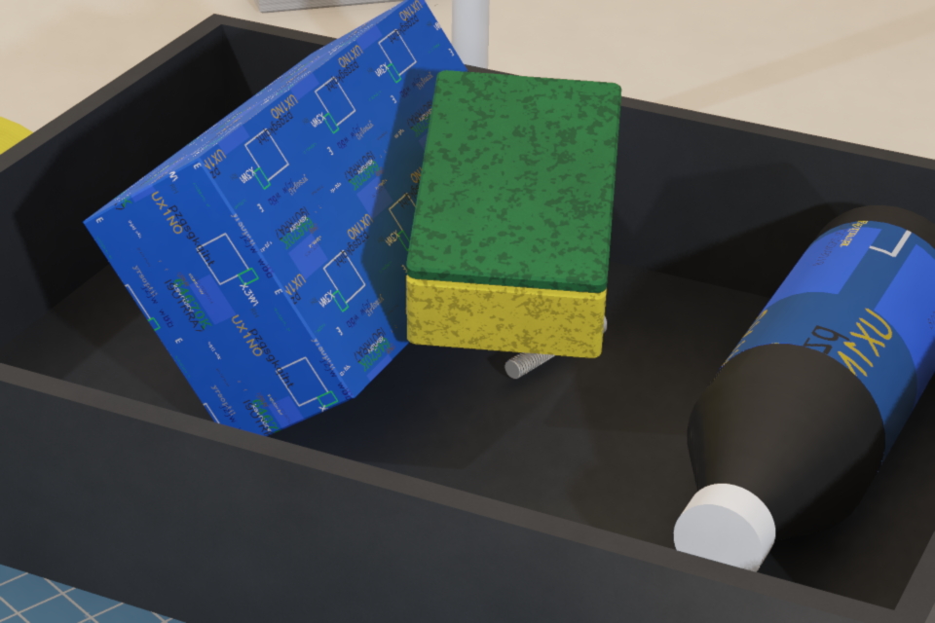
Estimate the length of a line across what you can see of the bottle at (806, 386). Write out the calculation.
Real span ≈ 6.3 cm
Opposite edges: (736, 346), (895, 438)
Span in the image = √((895 - 736)² + (438 - 346)²) = 184 px
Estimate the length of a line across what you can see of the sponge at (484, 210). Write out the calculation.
Real span ≈ 6.9 cm
Opposite edges: (416, 205), (611, 220)
Span in the image = √((611 - 416)² + (220 - 205)²) = 196 px
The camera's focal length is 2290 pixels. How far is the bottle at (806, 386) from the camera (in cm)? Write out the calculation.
Depth = focal length × real span / span in the image = 2290 × 6.3 / 184 = 78.4 cm
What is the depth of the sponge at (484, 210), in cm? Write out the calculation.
Depth = focal length × real span / span in the image = 2290 × 6.9 / 196 = 80.6 cm
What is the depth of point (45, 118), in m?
1.091
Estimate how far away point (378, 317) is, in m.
0.825
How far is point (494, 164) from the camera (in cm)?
82.7
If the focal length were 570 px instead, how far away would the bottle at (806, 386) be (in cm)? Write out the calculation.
Depth = focal length × real span / span in the image = 570 × 6.3 / 184 = 19.5 cm
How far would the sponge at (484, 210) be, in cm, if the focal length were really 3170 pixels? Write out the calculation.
Depth = focal length × real span / span in the image = 3170 × 6.9 / 196 = 111.6 cm
